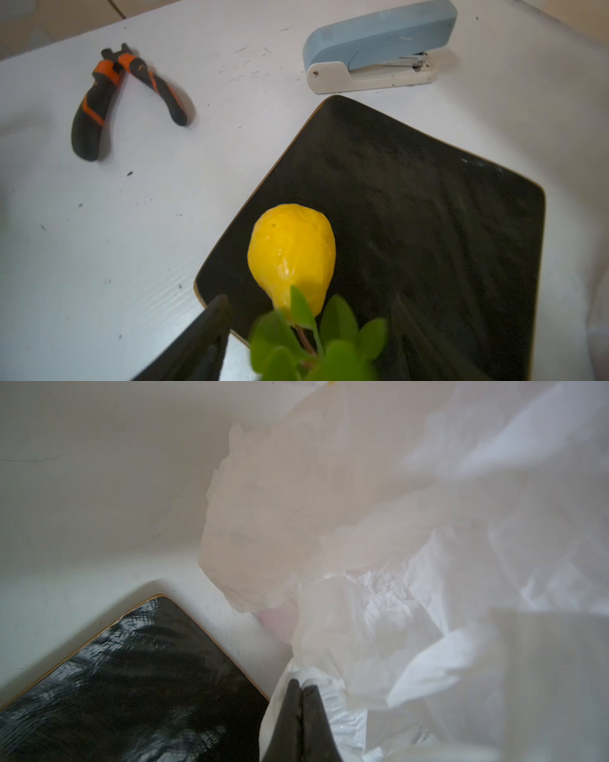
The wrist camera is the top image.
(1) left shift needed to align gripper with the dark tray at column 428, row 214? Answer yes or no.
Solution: No.
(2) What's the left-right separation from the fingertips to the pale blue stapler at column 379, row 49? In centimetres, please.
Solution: That's 7.0 cm to the right.
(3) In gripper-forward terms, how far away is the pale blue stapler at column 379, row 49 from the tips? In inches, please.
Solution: Roughly 7.1 in.
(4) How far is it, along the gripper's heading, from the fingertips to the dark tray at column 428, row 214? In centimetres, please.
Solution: I'd say 8.0 cm.
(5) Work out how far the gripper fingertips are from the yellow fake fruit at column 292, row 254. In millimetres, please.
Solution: I'd put it at 28 mm.
